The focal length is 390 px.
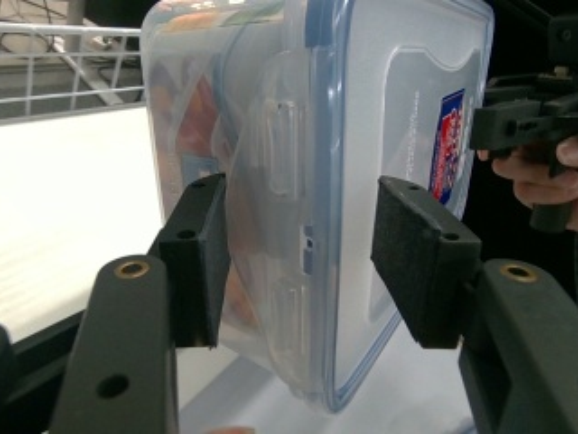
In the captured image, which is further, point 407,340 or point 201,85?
point 407,340

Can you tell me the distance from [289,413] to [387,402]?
127mm

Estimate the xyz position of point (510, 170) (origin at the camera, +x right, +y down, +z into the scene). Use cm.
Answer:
(16.2, -3.4, 29.1)

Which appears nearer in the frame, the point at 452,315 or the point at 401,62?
the point at 452,315

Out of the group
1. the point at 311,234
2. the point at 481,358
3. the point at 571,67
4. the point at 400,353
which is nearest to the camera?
the point at 481,358

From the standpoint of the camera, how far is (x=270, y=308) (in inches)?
5.75

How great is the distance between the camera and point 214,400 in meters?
0.354

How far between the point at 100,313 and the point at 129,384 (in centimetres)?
1.7

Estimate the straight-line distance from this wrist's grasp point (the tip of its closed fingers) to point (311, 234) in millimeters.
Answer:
6

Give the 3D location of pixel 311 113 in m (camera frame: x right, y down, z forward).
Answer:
(0.006, -0.027, 0.102)

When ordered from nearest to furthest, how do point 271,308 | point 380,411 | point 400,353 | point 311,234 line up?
point 311,234 → point 271,308 → point 380,411 → point 400,353

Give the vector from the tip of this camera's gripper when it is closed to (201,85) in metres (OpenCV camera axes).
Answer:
(-0.036, -0.047, 0.021)

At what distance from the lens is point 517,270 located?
0.080 m

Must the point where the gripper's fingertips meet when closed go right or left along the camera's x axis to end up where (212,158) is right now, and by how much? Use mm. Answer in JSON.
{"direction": "left", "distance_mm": 34}

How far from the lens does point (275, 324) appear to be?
0.485 feet

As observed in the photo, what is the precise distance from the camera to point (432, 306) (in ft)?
0.291

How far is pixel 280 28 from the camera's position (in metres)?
0.103

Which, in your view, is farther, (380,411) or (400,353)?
(400,353)

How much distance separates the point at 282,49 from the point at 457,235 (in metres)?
0.065

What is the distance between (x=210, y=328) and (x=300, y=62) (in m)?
0.069

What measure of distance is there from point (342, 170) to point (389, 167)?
2.45 inches

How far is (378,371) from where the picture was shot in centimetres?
46.6

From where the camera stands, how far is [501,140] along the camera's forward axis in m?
0.225

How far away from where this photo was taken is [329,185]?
0.108 m

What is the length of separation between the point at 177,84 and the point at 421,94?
0.111m

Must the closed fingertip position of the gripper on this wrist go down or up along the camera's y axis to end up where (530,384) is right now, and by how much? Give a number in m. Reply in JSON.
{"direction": "down", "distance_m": 0.022}

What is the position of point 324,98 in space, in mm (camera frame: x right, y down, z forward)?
(9, -30, 100)
